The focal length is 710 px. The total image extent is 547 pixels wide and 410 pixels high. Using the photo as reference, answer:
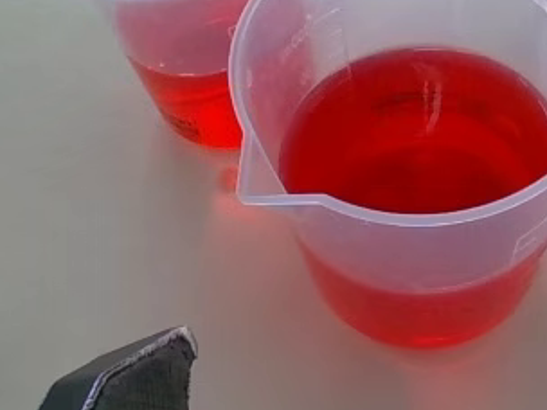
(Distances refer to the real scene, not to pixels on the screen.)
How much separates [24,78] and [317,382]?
18.3cm

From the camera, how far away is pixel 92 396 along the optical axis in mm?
75

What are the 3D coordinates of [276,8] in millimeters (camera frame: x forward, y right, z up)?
(196, 1, 52)

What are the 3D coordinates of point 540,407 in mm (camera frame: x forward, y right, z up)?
(208, 83, -63)

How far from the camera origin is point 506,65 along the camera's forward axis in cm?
20.9

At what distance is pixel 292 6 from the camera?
200 millimetres

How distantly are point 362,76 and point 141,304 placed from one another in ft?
0.366

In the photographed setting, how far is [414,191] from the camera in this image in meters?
0.231

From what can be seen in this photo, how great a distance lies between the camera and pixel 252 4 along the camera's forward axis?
18.9cm

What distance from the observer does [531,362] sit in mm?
215

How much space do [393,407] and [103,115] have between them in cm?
16.7

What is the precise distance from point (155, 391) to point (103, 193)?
8.02 inches

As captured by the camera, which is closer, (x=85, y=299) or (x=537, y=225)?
(x=537, y=225)

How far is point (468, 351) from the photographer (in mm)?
221

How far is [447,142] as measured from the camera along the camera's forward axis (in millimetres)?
228

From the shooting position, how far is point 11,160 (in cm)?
29.7

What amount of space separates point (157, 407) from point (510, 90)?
16.1 cm

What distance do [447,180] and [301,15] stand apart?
0.229ft

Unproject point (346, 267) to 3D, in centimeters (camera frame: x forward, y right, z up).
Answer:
(19.6, 2.0, -1.7)
